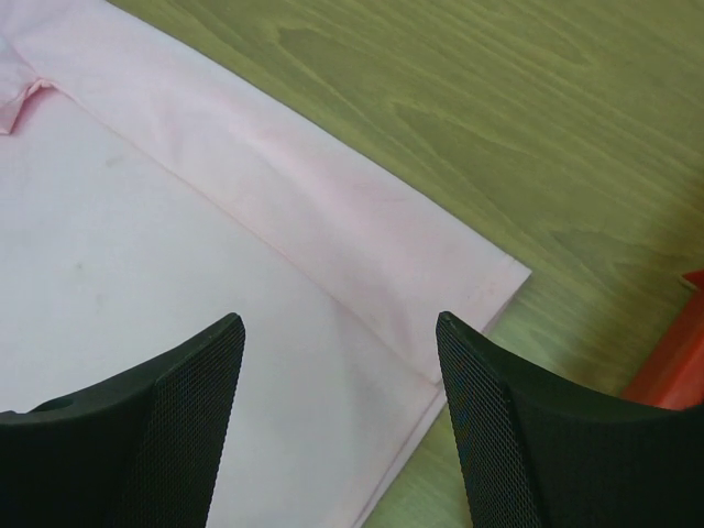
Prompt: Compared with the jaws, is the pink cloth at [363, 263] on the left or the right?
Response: right

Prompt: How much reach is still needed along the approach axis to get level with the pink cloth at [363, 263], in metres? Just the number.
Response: 0.10

